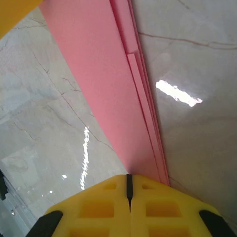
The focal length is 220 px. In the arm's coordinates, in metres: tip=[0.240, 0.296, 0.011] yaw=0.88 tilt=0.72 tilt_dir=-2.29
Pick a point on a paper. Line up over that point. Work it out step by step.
Paper: pixel (102, 72)
Where the gripper would land: (134, 183)
Error right in the picture ≈ -0.014 m
Error up in the picture ≈ 0.048 m
Picture right, in the arm's axes = (cos(yaw), sin(yaw)) = (cos(0.88), sin(0.88)) = (0.637, 0.771)
Picture up, in the arm's axes = (-sin(yaw), cos(yaw)) = (-0.771, 0.637)
Move = error right × picture right + error up × picture up = -0.014 × (0.637, 0.771) + 0.048 × (-0.771, 0.637) = (-0.046, 0.020) m
New position = tip + move = (0.240, 0.296) + (-0.046, 0.020) = (0.194, 0.316) m
Distance to move = √((-0.046)² + 0.020²) = 0.050 m
Already lined up (within 0.02 m)? 0.050 ≥ 0.02, so no
